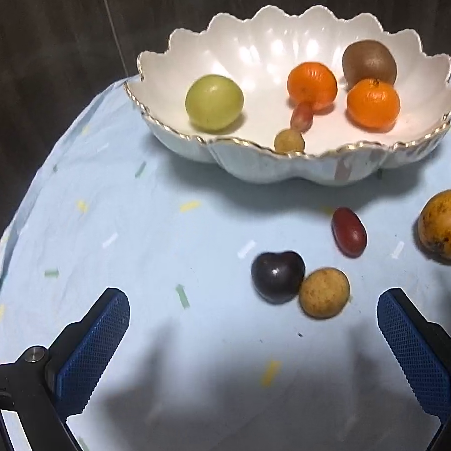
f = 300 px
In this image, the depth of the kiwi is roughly 24.6 centimetres.
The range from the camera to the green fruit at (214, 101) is 22.7 centimetres.
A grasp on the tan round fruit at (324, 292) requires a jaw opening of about 2.7 centimetres.
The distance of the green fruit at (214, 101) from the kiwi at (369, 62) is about 14.8 centimetres.
